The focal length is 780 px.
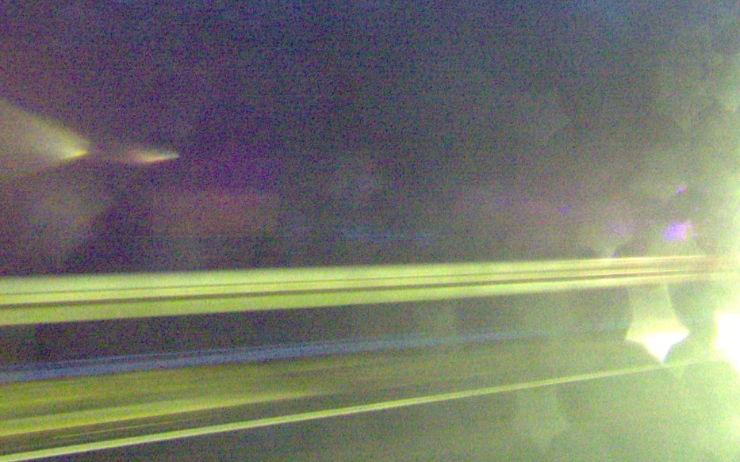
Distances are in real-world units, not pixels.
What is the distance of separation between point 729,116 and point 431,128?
14.5 m

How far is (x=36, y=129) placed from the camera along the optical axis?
4006 cm

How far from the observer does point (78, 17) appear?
3709 cm

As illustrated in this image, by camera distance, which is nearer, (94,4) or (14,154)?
(94,4)

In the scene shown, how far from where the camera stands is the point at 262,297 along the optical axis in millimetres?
6038

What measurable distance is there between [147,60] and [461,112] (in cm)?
1625

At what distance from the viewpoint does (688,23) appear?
126ft

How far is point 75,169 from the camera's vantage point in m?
39.3

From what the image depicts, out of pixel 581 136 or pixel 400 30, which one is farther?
pixel 581 136

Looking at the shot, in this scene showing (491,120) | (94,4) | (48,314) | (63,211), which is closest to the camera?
(48,314)

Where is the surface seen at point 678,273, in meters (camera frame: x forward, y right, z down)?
(8.11, 3.28, 0.44)

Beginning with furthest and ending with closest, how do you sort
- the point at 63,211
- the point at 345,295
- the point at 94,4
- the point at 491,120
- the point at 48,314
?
the point at 491,120
the point at 63,211
the point at 94,4
the point at 345,295
the point at 48,314

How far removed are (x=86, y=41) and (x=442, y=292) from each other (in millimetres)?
30294

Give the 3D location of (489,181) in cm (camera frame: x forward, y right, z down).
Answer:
(4263, 667, -262)

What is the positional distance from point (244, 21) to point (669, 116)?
74.7 ft

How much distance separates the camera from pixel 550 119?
4127 cm

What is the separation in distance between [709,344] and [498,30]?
35683 millimetres

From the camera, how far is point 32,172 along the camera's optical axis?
148 ft

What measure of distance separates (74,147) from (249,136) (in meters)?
7.61

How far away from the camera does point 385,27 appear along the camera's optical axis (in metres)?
42.9

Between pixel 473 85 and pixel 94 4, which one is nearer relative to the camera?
pixel 94 4

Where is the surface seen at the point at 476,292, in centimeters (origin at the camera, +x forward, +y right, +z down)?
(691, 96, 52)

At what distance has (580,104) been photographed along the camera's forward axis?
38104 millimetres
